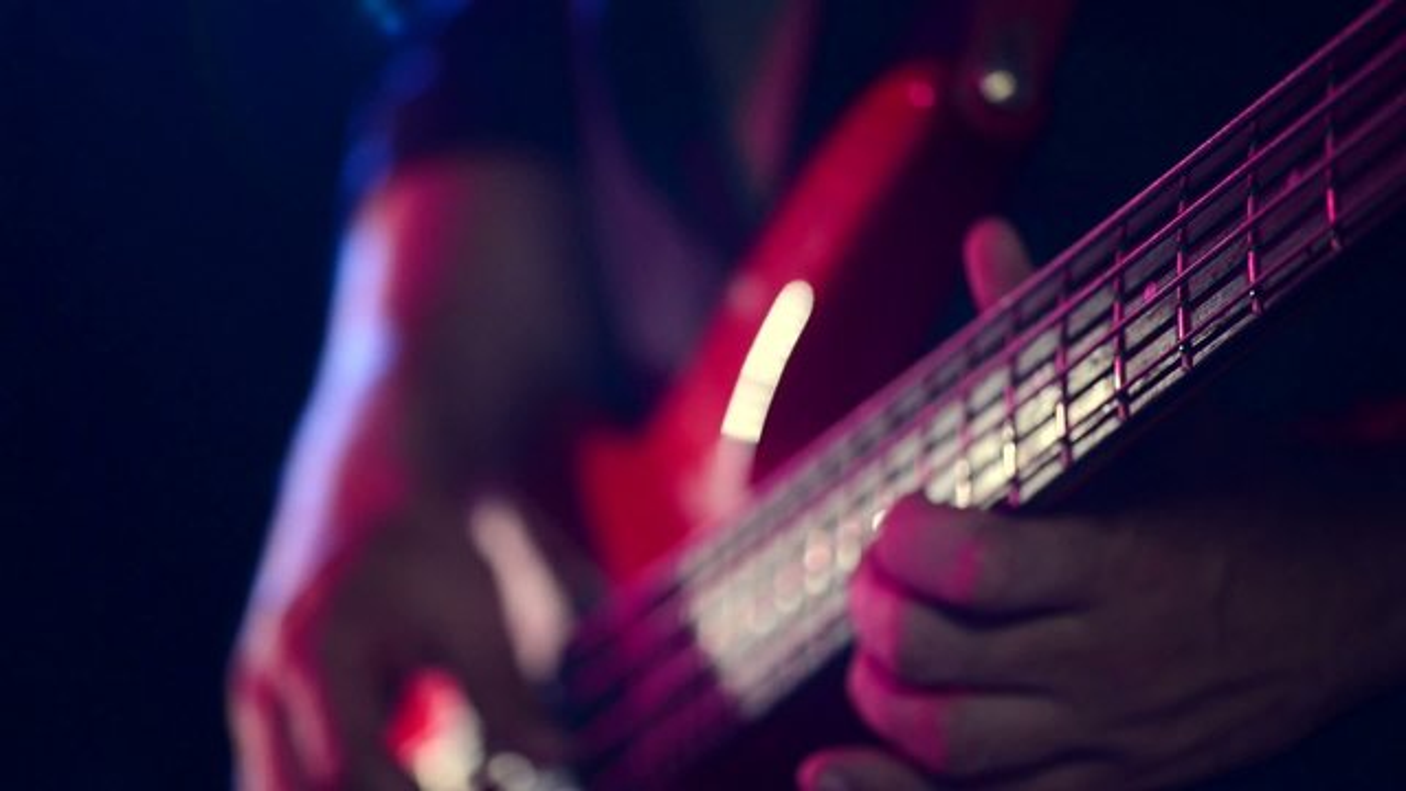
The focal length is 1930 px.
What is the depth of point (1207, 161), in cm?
55.4
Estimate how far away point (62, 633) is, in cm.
102.7
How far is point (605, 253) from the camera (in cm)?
103.1
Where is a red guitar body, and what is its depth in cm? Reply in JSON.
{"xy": [809, 315], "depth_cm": 75.8}
